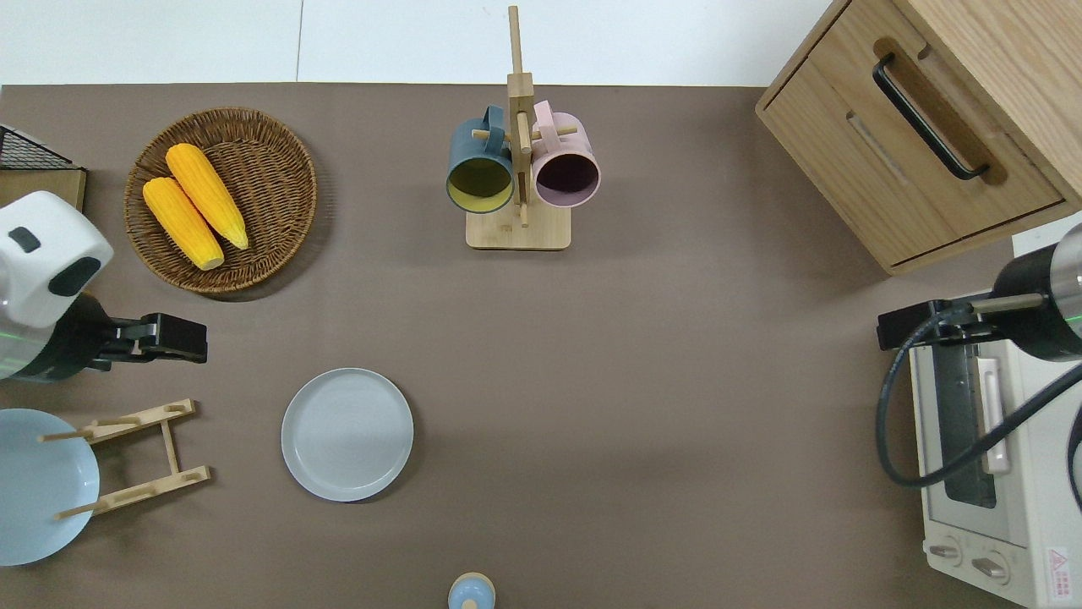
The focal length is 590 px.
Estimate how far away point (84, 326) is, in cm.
41.7
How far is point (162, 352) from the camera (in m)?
0.485
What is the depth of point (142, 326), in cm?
44.2
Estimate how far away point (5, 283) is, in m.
0.344
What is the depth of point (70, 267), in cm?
37.1
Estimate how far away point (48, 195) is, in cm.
37.7
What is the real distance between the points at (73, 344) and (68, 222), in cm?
9.6
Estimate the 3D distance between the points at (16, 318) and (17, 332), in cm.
1.2
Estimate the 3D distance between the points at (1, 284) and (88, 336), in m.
0.086
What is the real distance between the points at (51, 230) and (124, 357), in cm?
13.7
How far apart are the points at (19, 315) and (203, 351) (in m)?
0.178
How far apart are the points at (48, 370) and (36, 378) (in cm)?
1.3
